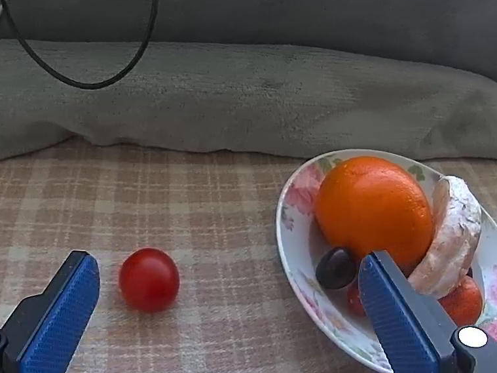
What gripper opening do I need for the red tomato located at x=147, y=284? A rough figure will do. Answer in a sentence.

The real width of the red tomato located at x=147, y=284 is roughly 3 cm.

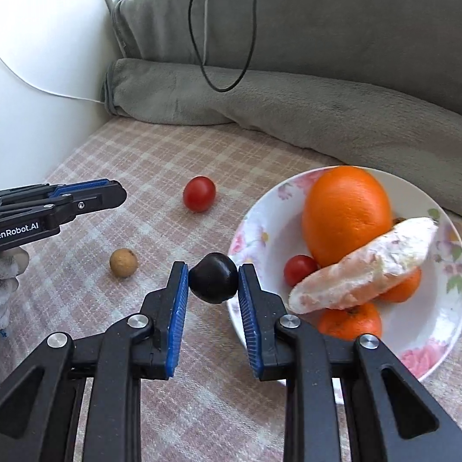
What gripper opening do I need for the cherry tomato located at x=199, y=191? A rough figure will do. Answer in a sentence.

The real width of the cherry tomato located at x=199, y=191 is roughly 3 cm.

